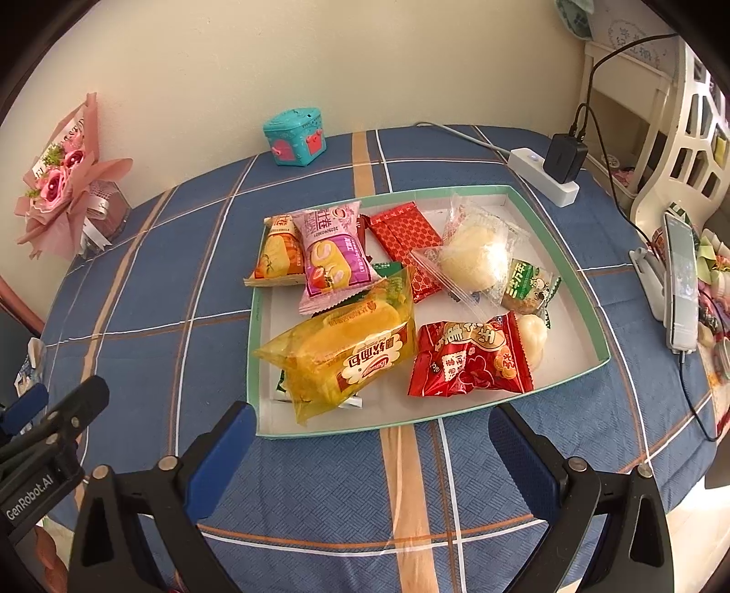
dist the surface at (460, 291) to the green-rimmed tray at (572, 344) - 0.123 m.
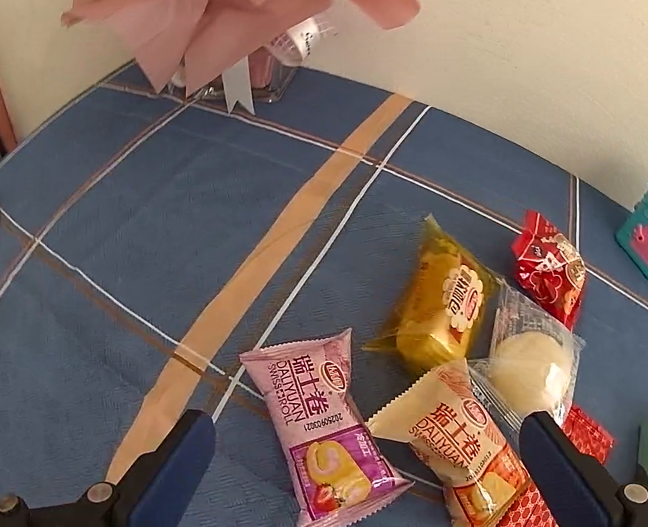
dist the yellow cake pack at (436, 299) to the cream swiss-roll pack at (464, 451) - 0.087 m.
